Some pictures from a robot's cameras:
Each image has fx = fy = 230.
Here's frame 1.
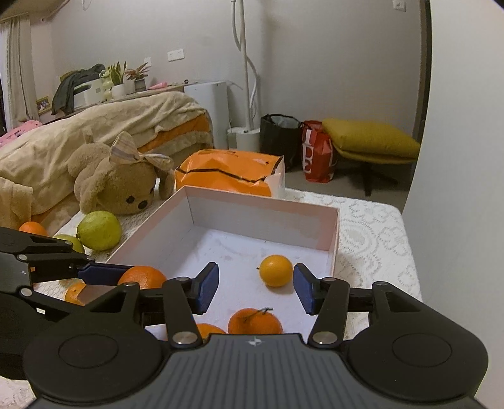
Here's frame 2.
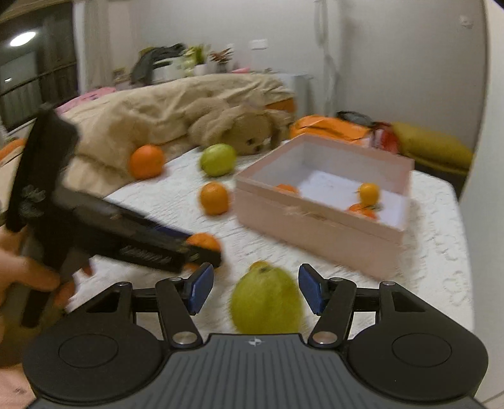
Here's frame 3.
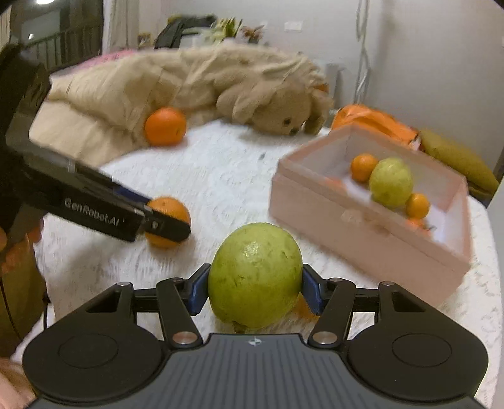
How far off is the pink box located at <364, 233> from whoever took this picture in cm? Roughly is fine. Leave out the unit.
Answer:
18
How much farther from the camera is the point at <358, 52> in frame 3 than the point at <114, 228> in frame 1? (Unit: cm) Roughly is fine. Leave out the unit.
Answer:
113
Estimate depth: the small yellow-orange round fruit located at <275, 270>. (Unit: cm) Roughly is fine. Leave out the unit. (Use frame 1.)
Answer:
23
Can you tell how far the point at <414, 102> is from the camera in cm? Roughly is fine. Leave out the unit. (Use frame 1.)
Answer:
134
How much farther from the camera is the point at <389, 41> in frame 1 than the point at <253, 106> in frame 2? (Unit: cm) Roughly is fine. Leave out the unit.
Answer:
73
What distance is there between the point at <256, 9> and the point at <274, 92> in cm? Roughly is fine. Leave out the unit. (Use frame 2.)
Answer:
153
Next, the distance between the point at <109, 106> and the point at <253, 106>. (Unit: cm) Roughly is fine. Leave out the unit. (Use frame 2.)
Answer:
31
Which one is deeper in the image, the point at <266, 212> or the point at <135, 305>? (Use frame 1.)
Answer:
point at <266, 212>
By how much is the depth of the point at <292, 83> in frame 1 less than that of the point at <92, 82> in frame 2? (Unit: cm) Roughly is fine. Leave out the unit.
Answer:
66
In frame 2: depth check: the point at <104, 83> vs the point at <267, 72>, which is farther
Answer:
point at <104, 83>
